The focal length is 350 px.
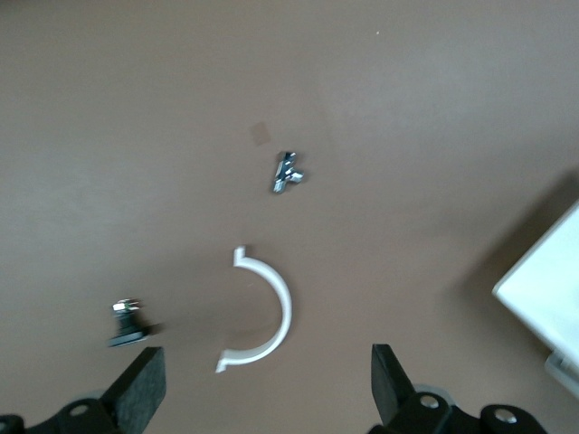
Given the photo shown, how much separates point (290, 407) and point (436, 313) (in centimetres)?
27.5

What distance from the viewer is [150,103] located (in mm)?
498

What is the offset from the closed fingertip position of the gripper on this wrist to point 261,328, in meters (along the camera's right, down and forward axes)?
(-0.038, 0.105, 0.379)

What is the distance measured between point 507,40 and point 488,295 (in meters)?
0.371

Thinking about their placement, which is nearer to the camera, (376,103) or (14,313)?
(376,103)

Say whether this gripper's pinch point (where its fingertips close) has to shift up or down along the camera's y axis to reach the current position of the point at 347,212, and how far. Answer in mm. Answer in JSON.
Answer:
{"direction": "up", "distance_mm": 74}

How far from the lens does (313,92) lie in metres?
0.496

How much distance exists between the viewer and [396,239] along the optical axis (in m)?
0.525

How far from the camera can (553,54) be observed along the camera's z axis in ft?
1.602

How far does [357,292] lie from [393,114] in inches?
10.56

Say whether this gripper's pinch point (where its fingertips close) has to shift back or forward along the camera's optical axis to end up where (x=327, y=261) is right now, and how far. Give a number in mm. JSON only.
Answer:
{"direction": "forward", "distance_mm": 365}

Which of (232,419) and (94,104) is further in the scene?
(232,419)

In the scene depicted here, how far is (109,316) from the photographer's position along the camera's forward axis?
0.541m

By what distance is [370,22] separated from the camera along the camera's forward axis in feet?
1.583

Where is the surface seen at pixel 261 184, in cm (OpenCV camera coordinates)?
(-4.4, -5.3, 51.4)

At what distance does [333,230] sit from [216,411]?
0.349 meters

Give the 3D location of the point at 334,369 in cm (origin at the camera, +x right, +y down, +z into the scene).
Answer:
(6.6, 23.5, 55.2)

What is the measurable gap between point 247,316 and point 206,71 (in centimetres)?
36.5

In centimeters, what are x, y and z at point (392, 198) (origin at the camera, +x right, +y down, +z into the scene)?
(14.7, -3.3, 51.6)

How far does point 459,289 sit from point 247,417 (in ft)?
1.286

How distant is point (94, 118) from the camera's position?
50.1 cm

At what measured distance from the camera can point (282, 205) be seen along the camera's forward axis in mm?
518

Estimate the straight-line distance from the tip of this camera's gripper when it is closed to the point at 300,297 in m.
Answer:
0.378

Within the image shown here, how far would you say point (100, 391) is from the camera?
1.828ft
